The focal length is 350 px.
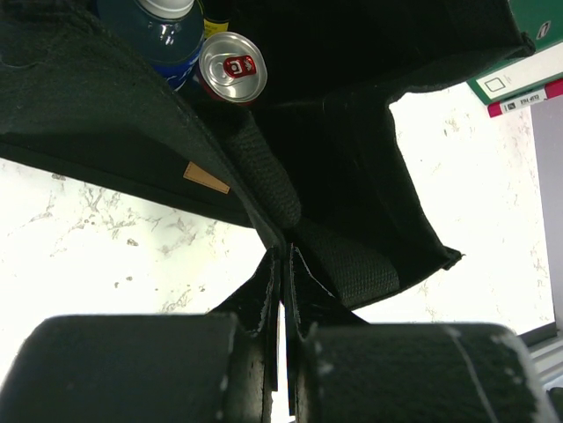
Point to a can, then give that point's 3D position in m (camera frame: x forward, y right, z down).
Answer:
(231, 68), at (0.247, -0.039, -0.104)

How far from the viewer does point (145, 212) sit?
0.34 metres

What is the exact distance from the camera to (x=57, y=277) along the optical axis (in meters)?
0.30

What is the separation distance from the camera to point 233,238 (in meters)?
0.38

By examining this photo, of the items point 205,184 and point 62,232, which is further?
point 205,184

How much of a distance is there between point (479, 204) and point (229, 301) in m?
0.61

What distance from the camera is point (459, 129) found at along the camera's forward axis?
0.58m

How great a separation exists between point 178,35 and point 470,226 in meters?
0.54

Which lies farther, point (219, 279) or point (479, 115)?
point (479, 115)

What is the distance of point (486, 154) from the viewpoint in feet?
2.00

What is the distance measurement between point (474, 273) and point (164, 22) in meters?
0.57

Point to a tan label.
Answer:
[207, 176]

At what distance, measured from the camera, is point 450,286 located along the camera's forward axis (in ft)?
1.76

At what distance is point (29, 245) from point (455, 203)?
0.56 metres

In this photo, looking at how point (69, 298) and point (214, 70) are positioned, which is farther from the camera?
point (69, 298)

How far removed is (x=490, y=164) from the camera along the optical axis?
0.61 m

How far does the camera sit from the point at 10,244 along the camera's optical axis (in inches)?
11.30

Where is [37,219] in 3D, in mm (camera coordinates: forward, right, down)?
(297, -217, 6)

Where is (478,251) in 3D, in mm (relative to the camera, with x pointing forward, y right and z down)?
(577, 325, 65)
